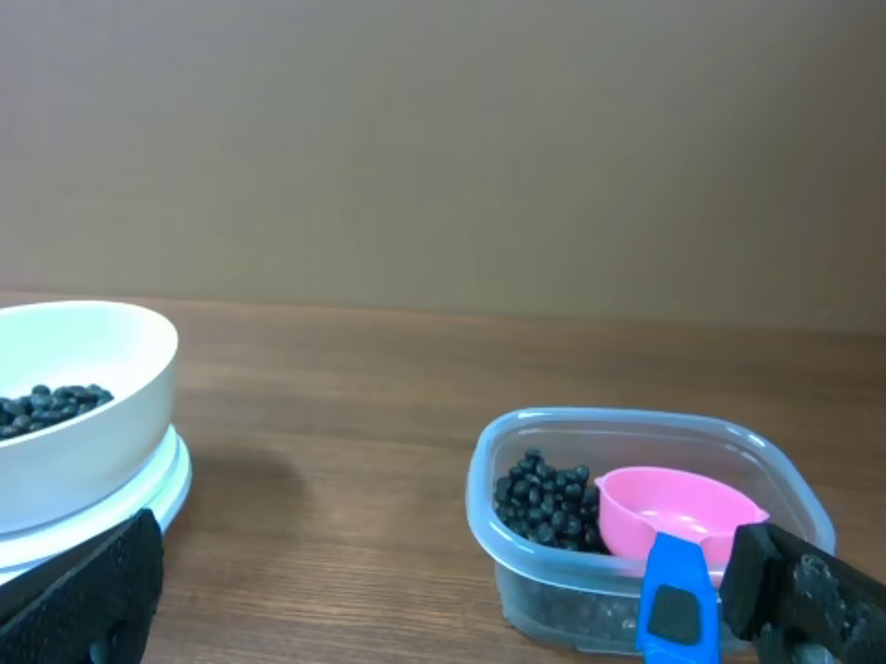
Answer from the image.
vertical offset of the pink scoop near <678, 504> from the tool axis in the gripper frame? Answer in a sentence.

The up/down offset of the pink scoop near <678, 504> from the tool axis, in the tool frame, is 14.3 cm down.

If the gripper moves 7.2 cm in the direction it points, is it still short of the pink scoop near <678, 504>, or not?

Yes

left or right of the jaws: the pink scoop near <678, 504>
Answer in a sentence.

To line up with the pink scoop near <678, 504>, the gripper must shift right.

